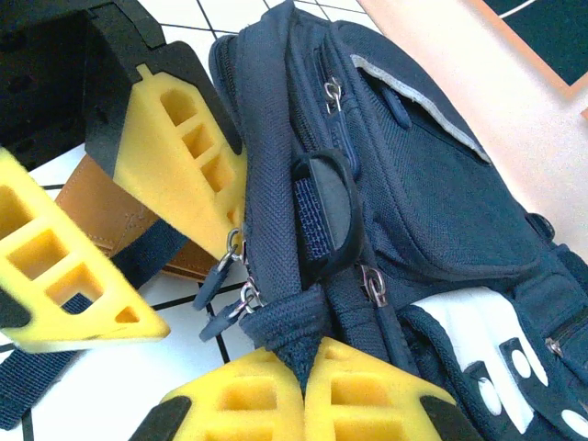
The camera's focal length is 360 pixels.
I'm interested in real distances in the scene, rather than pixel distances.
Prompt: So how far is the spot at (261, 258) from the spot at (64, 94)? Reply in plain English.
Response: The spot at (261, 258) and the spot at (64, 94) sit about 8.3 centimeters from each other.

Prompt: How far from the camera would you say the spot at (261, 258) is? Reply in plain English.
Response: The spot at (261, 258) sits 9.4 centimeters from the camera.

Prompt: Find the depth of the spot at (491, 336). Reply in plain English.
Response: The spot at (491, 336) has a depth from the camera of 19.3 centimeters.

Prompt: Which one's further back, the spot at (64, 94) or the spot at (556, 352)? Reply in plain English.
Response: Seen from the camera, of the spot at (64, 94) and the spot at (556, 352) the further one is the spot at (556, 352).

